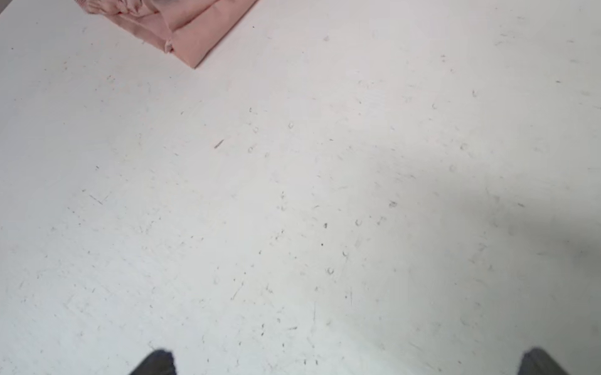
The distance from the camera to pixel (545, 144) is 20.9cm.
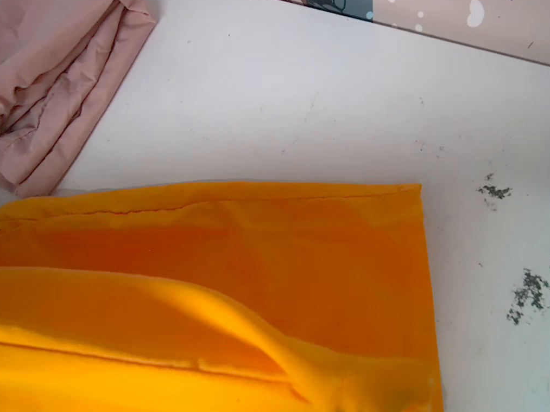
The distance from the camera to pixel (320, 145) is 38.0cm.
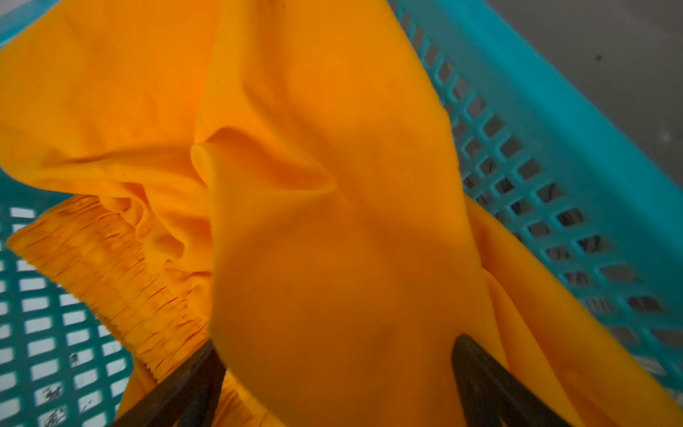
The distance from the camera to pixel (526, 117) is 8.5cm.
